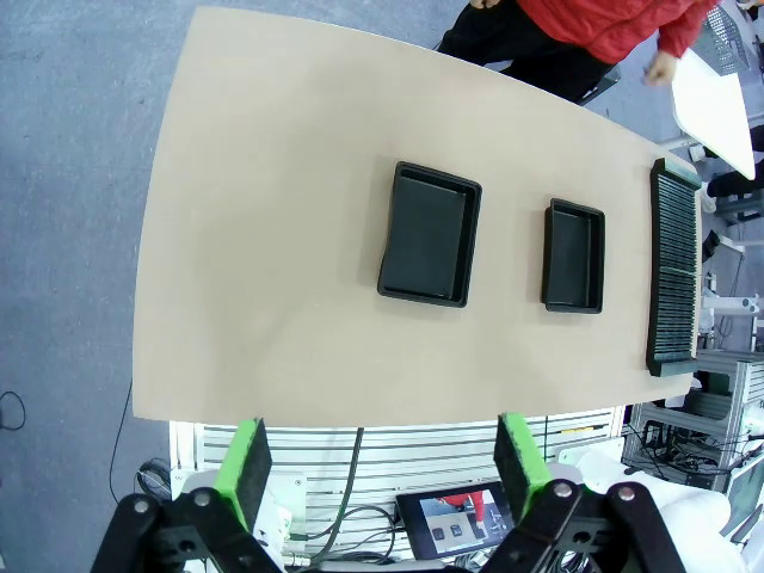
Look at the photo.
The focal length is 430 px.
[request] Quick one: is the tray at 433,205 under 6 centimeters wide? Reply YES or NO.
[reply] NO
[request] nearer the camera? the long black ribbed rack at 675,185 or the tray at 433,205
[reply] The tray is nearer the lens.
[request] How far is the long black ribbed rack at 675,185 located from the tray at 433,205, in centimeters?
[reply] Roughly 64.0 centimeters.
